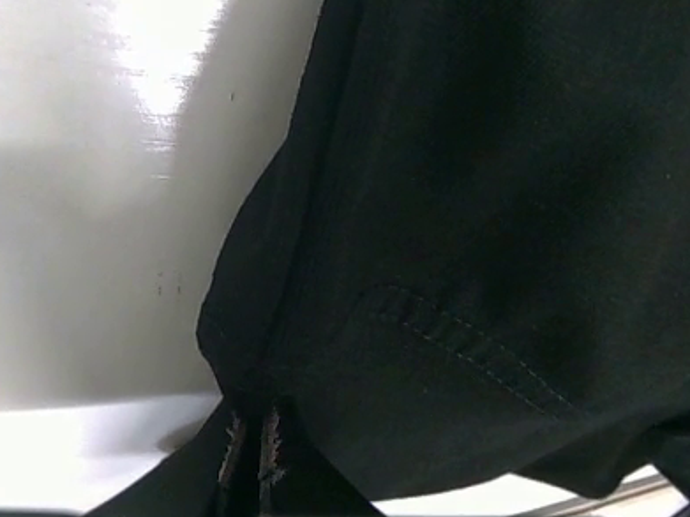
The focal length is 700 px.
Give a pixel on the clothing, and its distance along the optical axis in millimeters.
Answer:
(553,145), 126 millimeters

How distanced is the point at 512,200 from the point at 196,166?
0.061m

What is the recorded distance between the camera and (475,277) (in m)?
0.144

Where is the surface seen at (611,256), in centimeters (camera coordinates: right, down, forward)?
(5.6, 0.0, 15.2)

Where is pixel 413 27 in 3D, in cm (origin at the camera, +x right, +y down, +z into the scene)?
(0.9, -3.2, 10.1)

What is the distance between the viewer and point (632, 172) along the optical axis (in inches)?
5.45

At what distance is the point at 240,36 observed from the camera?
0.301 feet

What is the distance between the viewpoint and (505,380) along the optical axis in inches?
6.65

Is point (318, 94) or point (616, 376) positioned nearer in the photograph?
point (318, 94)

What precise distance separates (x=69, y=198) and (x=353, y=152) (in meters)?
0.043

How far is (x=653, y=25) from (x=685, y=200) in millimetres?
51

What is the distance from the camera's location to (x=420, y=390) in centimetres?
15.7

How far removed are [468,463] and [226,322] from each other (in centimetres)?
10.9

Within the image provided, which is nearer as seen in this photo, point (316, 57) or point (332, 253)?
point (316, 57)

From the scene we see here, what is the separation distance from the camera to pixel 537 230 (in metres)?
0.140

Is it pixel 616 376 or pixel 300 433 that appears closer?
pixel 300 433

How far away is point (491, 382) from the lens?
0.167 meters

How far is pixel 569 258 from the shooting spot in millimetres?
148
